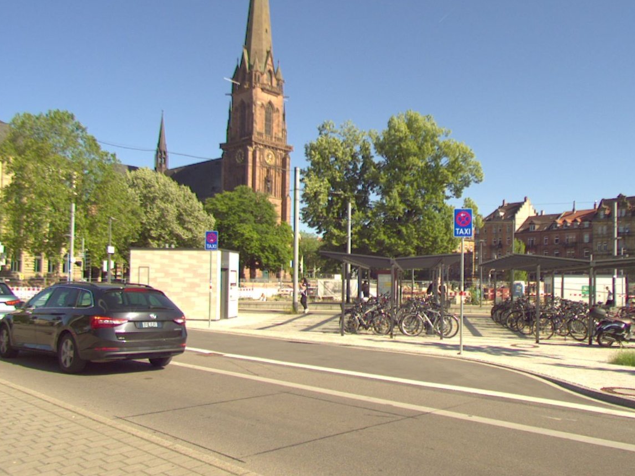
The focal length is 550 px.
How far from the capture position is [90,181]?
210 ft

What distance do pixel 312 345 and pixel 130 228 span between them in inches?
2287

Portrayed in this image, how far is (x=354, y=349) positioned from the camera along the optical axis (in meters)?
13.1

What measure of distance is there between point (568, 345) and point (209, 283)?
13.6m

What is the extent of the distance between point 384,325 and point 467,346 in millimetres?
3060

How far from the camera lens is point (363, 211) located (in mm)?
64039

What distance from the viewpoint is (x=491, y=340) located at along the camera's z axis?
16.4 metres

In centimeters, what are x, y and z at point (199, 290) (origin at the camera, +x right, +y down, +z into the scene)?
(-470, 206, 2241)

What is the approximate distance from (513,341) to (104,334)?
39.5 feet

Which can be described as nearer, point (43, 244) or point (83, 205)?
point (83, 205)

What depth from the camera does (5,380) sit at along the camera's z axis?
838 centimetres

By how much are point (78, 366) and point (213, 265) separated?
43.9 feet

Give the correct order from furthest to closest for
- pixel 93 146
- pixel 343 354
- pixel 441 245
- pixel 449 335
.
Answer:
1. pixel 93 146
2. pixel 441 245
3. pixel 449 335
4. pixel 343 354

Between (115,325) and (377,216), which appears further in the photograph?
(377,216)

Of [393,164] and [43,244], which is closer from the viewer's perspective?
[393,164]

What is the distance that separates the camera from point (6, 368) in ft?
31.6

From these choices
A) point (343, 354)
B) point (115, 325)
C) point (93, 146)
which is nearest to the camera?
point (115, 325)

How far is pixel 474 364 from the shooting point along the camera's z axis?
10.6m

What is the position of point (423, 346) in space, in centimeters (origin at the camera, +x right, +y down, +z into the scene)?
(277, 275, 1407)

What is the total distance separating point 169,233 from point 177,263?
53.5 meters

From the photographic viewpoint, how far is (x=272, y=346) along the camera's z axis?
14080 mm

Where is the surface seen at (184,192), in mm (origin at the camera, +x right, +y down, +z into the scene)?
(-18092, -6033, 77386)

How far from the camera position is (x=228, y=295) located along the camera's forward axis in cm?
2376
